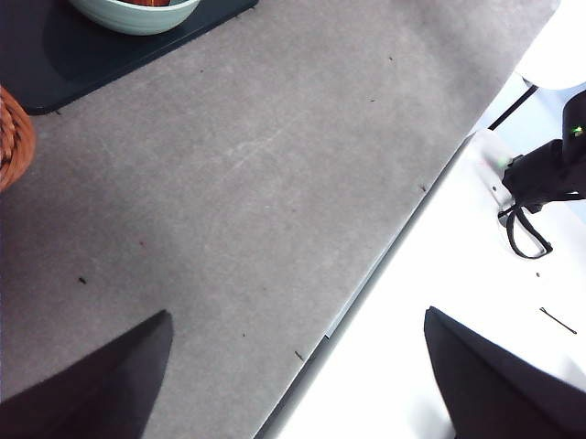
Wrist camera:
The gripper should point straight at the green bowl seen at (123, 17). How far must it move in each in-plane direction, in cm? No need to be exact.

Left 12 centimeters; up 10 centimeters

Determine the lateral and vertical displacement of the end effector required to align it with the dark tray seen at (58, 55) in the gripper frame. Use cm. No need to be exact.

Left 18 centimeters; up 8 centimeters

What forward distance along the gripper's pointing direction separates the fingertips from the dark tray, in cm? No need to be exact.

22 centimeters

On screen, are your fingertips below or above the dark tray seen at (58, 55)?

Below

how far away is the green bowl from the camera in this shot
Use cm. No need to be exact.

29 centimeters

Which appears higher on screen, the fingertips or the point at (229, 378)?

The fingertips

